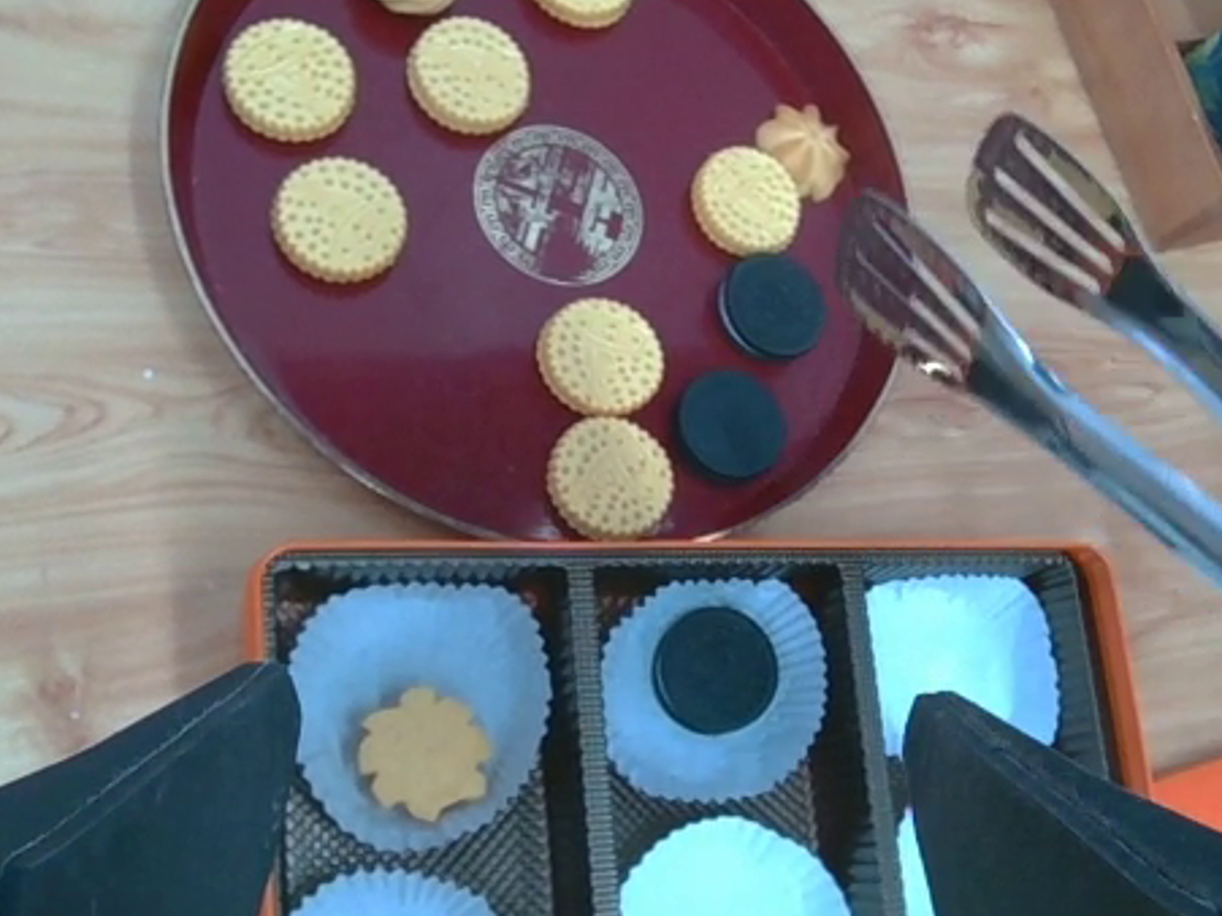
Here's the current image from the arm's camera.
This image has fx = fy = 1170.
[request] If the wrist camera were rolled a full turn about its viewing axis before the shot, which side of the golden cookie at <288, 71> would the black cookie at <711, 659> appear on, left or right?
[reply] right
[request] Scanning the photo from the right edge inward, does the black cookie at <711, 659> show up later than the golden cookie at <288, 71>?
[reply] no
